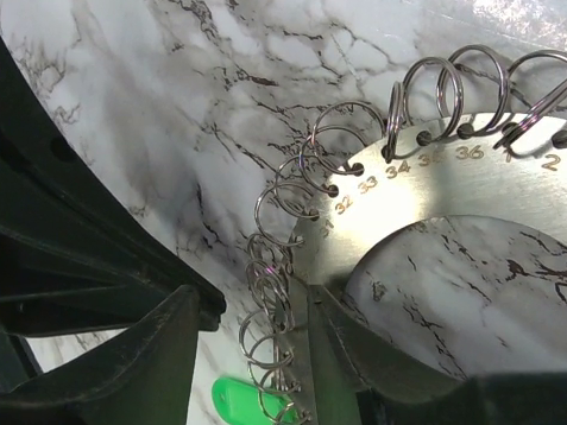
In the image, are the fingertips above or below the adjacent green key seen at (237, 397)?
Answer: above
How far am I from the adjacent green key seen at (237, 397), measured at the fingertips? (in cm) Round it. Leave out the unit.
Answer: 8
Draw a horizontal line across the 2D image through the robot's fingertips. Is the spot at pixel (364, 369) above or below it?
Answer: below
